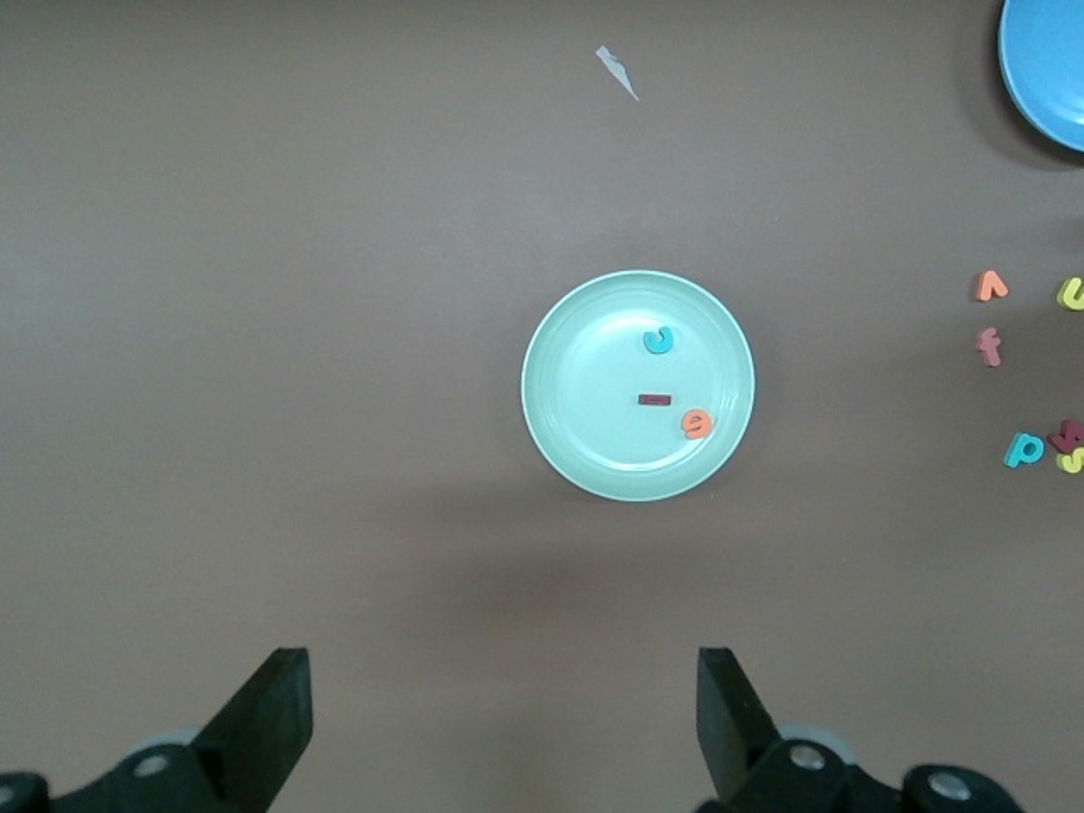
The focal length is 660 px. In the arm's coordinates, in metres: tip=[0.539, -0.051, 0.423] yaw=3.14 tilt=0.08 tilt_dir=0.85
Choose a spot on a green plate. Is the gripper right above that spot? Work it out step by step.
Green plate: at (600, 354)
Going straight down, the gripper lands at: (561, 413)
Gap right in the picture ≈ 0.035 m
Gap up in the picture ≈ 0.051 m
Picture right, in the arm's axes = (cos(yaw), sin(yaw)) = (cos(3.14), sin(3.14)) = (-1.000, 0.002)
Picture up, in the arm's axes = (-sin(yaw), cos(yaw)) = (-0.002, -1.000)
Move = gap right · picture right + gap up · picture up = 0.035 · (-1.000, 0.002) + 0.051 · (-0.002, -1.000) = (-0.035, -0.051) m
New position = tip + move = (0.539, -0.051) + (-0.035, -0.051) = (0.504, -0.102) m
Distance to move = √((-0.035)² + (-0.051)²) = 0.062 m
Lined up (within 0.02 m)? 0.062 ≥ 0.02, so no
